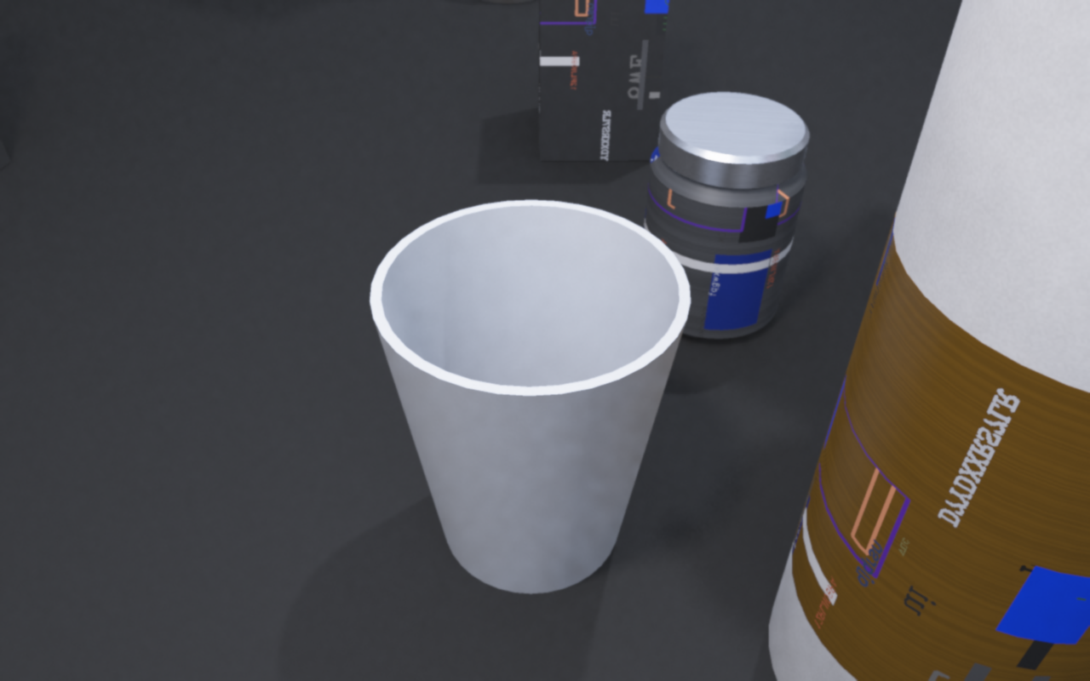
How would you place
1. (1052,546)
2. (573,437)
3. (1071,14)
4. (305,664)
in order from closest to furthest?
(1071,14) < (1052,546) < (573,437) < (305,664)

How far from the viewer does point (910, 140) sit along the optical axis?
546 mm

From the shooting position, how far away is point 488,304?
303mm

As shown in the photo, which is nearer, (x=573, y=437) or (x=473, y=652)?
(x=573, y=437)

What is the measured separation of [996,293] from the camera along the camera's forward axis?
0.156 metres

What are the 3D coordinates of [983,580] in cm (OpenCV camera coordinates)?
(9.4, 5.1, 18.9)

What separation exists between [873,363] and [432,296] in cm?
14.3

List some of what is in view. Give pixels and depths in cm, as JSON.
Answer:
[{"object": "jar", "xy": [728, 205], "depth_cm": 34.8}]

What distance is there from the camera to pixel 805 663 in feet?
0.836

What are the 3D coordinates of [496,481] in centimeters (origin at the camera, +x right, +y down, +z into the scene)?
(-1.4, 4.0, 25.1)

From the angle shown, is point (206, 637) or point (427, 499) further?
point (427, 499)

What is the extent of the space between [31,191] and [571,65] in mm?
309

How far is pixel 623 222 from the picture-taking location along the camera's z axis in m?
0.279

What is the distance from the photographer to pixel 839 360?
391 mm

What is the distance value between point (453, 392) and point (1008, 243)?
0.131 m

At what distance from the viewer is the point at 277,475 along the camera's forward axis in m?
0.339

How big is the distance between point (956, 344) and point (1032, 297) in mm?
19

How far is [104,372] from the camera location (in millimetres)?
382
